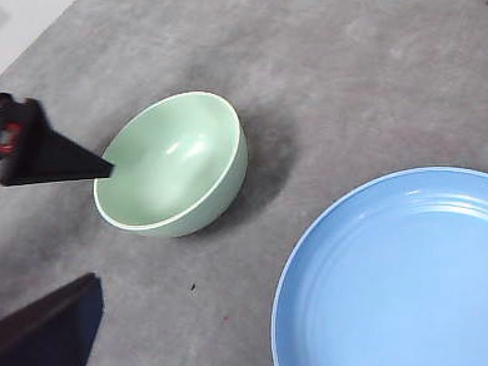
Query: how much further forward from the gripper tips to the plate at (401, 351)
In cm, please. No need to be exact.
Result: 18 cm
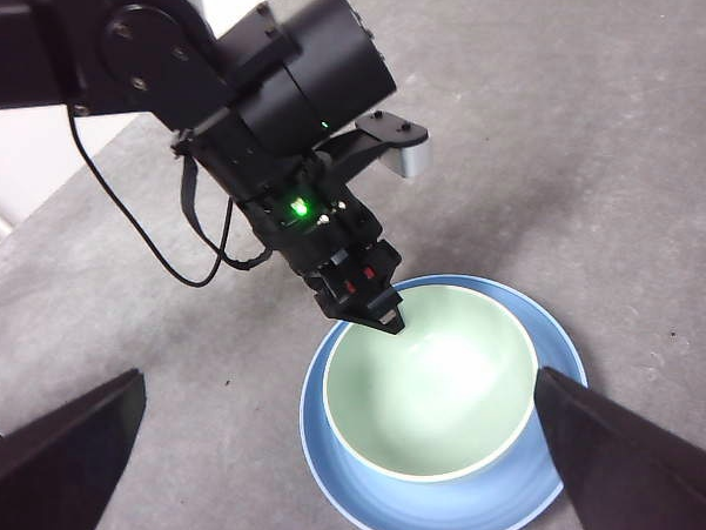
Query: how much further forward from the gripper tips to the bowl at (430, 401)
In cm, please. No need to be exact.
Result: 21 cm
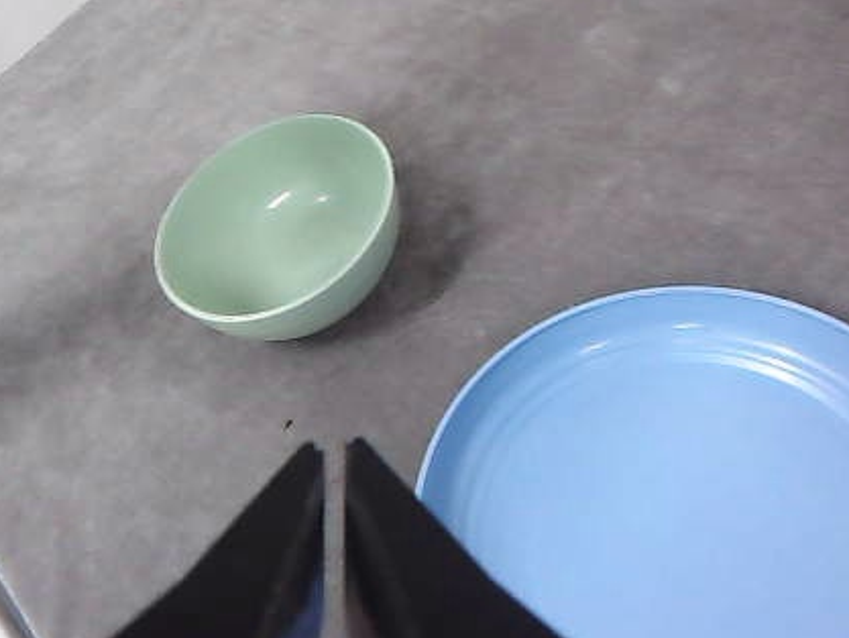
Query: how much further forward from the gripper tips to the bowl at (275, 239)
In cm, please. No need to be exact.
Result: 40 cm
